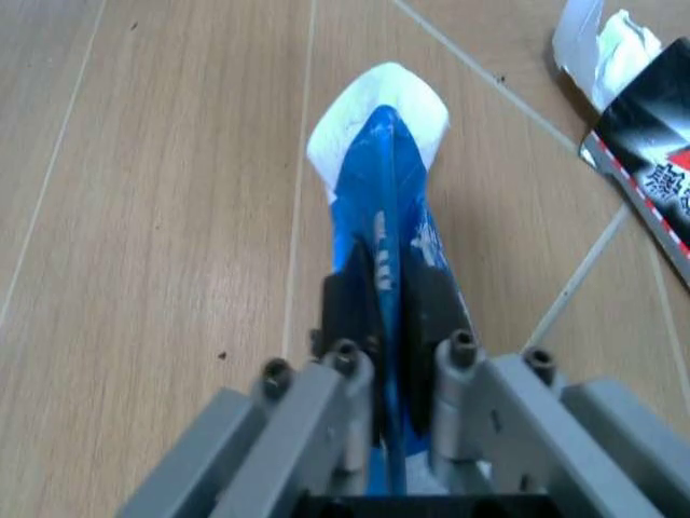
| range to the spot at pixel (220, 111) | 0.17 m. |
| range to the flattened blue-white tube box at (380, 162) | 0.11 m. |
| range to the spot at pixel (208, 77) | 0.18 m. |
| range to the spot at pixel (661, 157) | 0.12 m. |
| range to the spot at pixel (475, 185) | 0.15 m. |
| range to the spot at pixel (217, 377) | 0.13 m. |
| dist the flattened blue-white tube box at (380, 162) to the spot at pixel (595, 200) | 0.10 m. |
